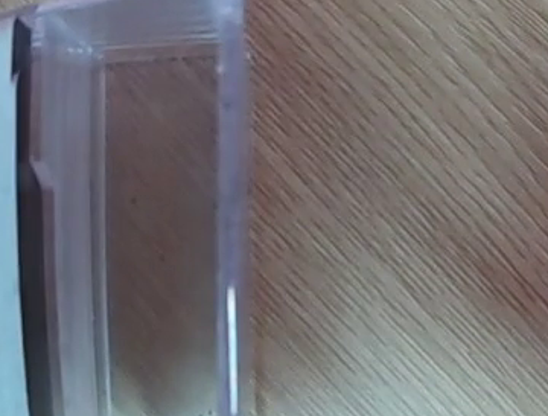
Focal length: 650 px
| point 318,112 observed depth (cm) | 13.2 |
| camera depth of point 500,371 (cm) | 12.3 |
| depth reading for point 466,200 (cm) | 12.3 |
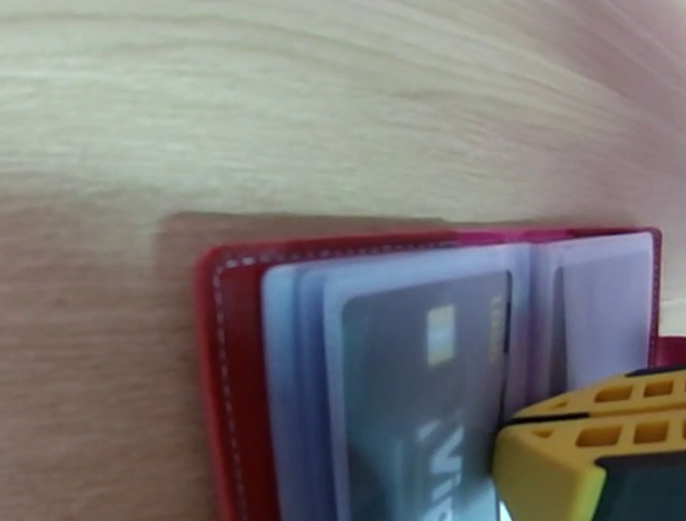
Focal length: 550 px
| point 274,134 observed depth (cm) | 9.6 |
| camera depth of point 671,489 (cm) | 7.8 |
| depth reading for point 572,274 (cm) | 13.1 |
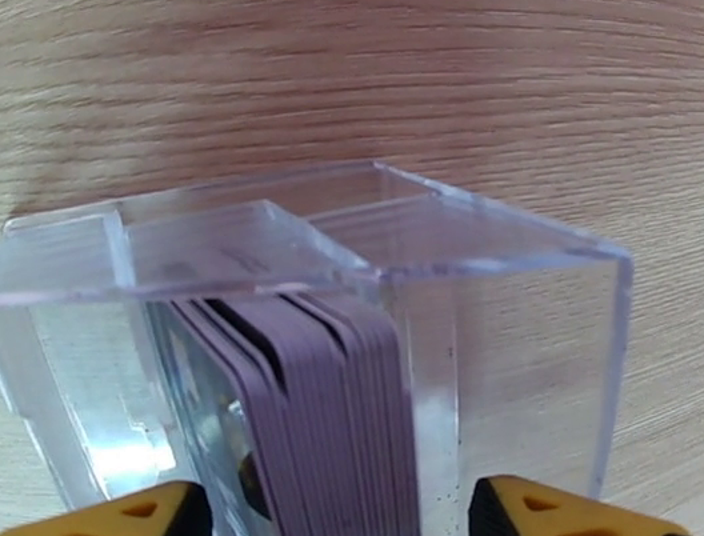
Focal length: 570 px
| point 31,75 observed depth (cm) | 10.6 |
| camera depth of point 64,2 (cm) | 10.2 |
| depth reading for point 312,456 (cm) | 7.6 |
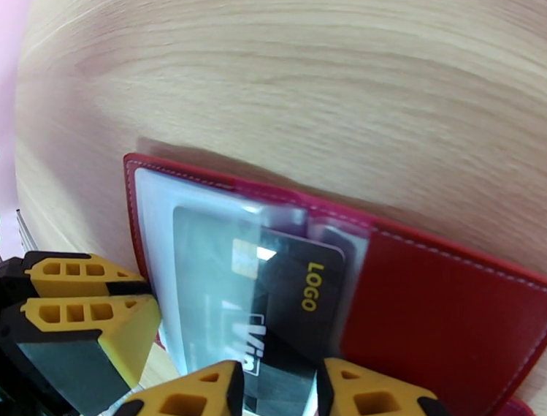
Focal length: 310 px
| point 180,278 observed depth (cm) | 10.8 |
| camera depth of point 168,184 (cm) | 9.9 |
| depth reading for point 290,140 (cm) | 8.2 |
